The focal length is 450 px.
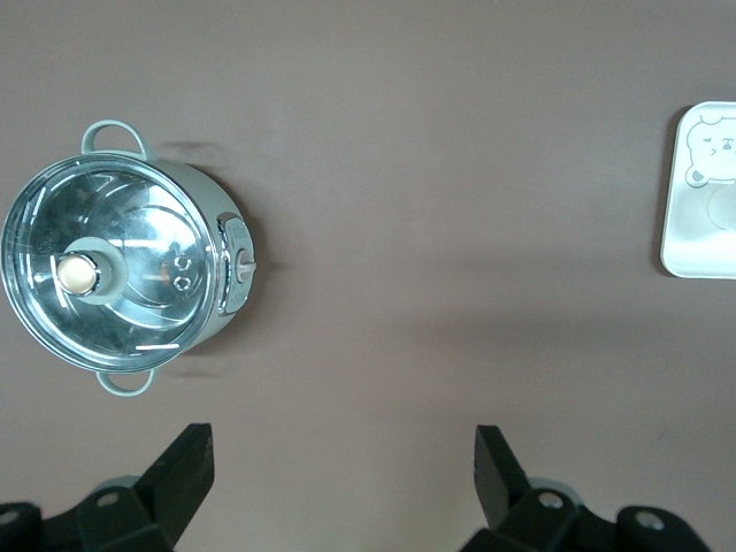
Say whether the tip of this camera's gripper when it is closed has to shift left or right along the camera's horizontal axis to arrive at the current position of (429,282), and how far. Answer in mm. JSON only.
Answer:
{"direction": "right", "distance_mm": 89}

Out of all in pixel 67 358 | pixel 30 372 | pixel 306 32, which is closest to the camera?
pixel 67 358

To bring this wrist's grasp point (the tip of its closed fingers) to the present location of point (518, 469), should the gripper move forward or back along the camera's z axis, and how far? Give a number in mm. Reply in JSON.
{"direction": "back", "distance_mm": 44}

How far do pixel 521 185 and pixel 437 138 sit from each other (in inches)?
4.98

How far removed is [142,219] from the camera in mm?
542

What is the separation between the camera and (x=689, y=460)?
2.082 feet

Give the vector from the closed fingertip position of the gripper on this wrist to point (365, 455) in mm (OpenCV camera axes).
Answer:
(1, 194, 488)

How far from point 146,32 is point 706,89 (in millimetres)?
718

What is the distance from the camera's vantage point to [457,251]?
1.971 feet

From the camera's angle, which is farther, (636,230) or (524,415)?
(524,415)

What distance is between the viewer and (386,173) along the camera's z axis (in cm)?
58.8

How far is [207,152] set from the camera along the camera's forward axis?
1.943 ft

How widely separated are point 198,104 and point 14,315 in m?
0.407

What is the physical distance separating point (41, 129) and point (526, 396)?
758mm

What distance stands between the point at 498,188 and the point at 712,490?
1.766ft

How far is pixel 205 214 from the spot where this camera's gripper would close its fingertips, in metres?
0.382

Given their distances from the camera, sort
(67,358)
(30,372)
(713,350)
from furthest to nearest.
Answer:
(30,372)
(713,350)
(67,358)

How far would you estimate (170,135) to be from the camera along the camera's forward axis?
1.936 feet

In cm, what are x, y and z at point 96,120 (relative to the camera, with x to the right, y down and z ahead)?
(-36.8, -21.5, 59.0)

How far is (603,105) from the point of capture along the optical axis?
565 millimetres

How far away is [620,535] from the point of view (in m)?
0.096

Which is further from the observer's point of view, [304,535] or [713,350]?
[304,535]

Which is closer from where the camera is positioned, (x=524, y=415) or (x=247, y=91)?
(x=247, y=91)

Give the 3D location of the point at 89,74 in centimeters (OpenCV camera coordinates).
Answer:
(-37.2, -27.2, 58.1)

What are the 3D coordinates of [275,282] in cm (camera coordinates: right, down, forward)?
(-13.3, 0.2, 61.6)

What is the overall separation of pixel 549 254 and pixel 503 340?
0.133 meters

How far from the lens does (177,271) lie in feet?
1.792
